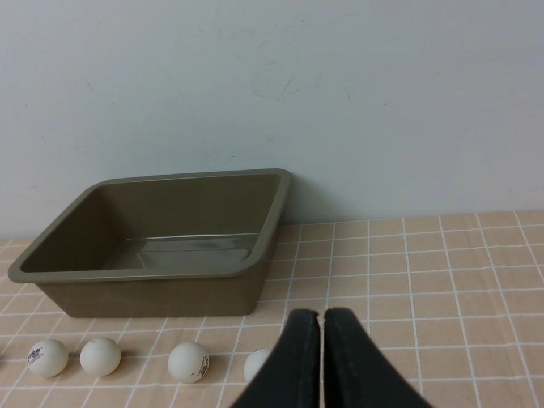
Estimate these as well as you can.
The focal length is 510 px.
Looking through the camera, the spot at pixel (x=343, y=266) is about 0.639 metres away.
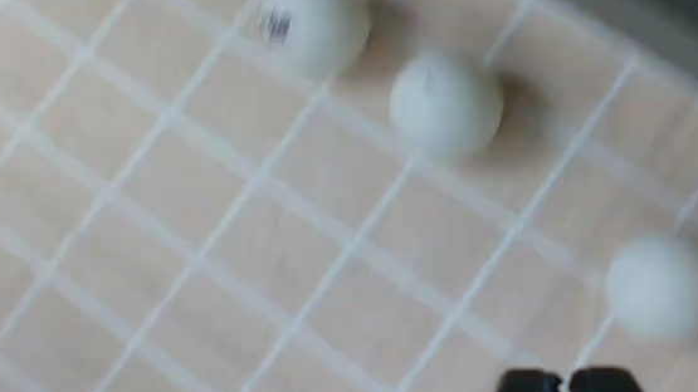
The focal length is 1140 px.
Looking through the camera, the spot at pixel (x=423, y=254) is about 0.416 metres away.
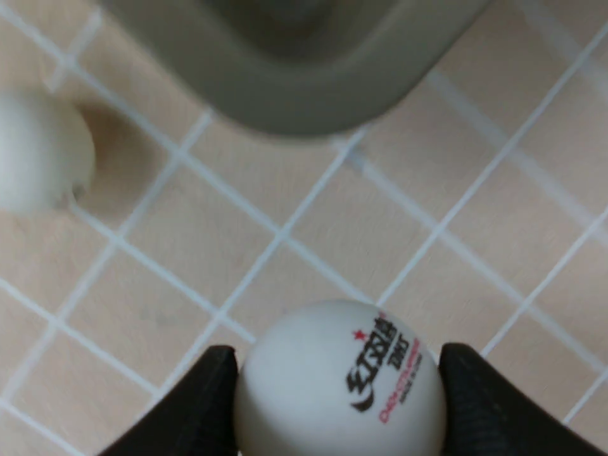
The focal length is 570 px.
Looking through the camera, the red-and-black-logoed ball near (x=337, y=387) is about 0.096 metres away.
